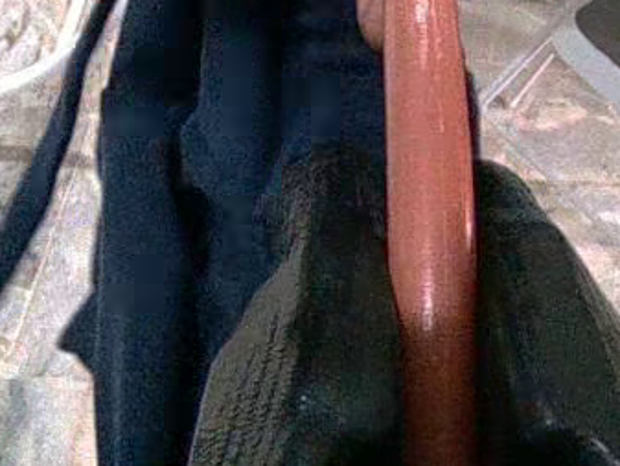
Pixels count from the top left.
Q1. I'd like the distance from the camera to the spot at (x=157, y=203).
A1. 5.5 inches

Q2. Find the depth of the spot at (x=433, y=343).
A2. 2.7 inches

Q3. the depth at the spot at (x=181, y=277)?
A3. 5.3 inches

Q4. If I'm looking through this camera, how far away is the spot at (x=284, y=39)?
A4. 5.1 inches

